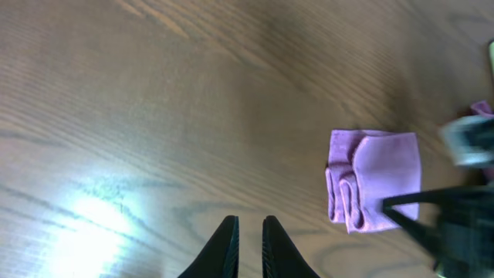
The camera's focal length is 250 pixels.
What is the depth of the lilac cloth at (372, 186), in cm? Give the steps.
True size ≈ 15.5 cm
Edges: (372, 231), (374, 130)
Apparent size = √((374 − 372)² + (231 − 130)²) = 101 px
Distance from the camera = focal length × true size / apparent size = 250 × 15.5 / 101 = 38.4 cm
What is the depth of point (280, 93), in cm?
36.1
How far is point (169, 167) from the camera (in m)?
0.320
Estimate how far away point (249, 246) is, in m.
0.345
